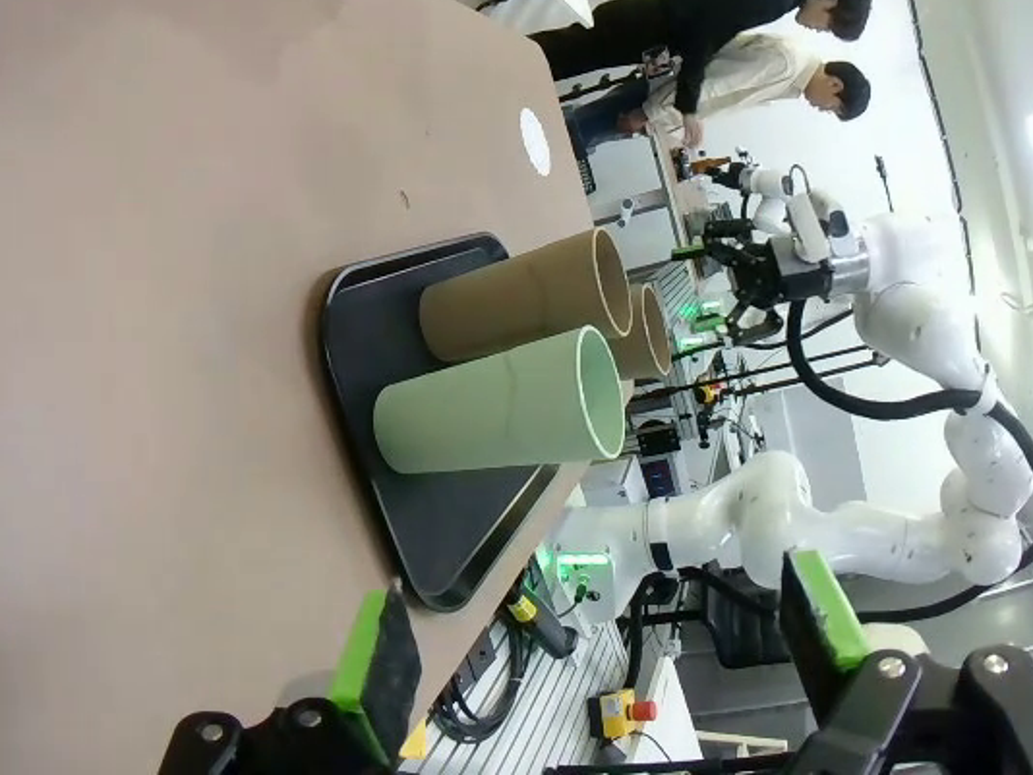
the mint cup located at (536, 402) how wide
69 millimeters
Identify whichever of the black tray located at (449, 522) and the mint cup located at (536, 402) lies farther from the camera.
The black tray
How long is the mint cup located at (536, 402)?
166 millimeters
